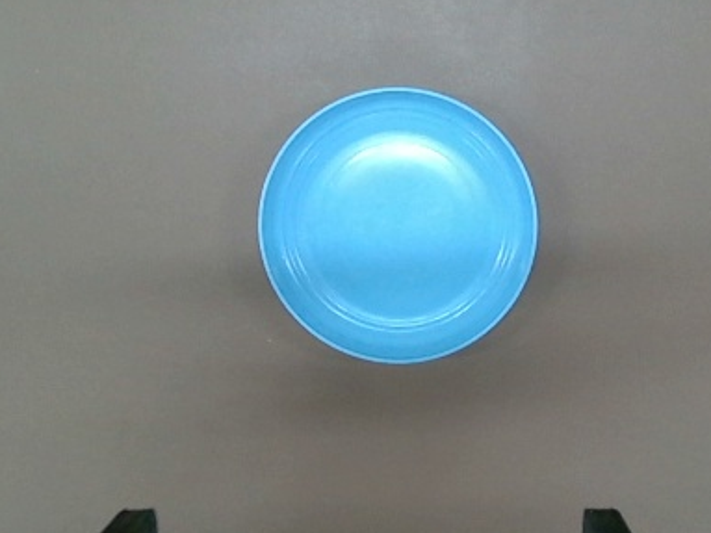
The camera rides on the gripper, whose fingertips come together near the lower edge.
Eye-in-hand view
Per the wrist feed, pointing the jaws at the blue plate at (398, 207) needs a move up.
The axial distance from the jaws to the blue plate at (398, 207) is 37 centimeters.
